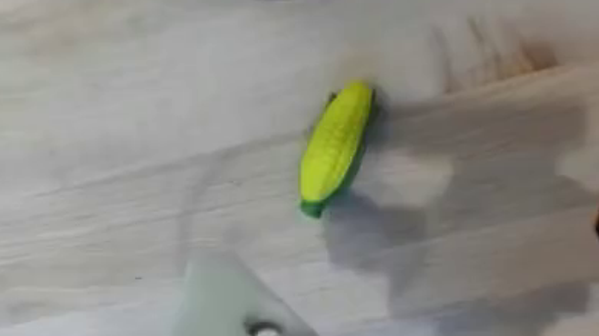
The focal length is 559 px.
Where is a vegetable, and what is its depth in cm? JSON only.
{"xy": [337, 148], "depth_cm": 35.2}
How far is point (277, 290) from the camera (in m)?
0.394
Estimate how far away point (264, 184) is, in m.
0.392
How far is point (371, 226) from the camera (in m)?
0.382
